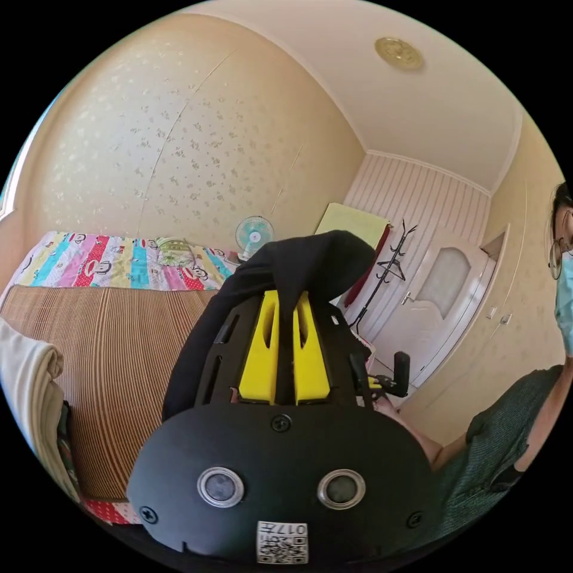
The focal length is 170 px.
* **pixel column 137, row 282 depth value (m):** 0.95
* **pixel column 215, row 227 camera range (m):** 2.10
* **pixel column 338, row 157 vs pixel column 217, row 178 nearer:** pixel column 217, row 178
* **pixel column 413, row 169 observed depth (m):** 2.27
